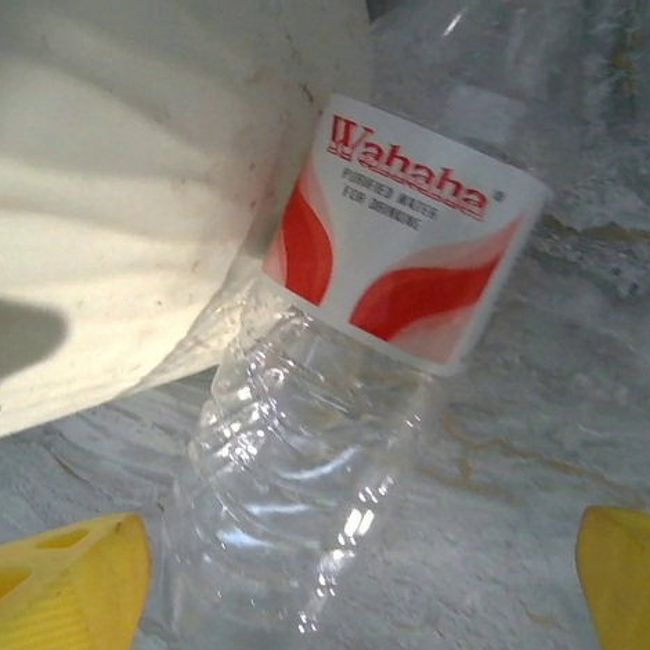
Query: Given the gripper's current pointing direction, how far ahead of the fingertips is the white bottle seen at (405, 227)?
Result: roughly 0.048 meters
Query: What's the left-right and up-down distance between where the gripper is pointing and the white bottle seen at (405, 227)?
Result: right: 0.010 meters; up: 0.042 meters
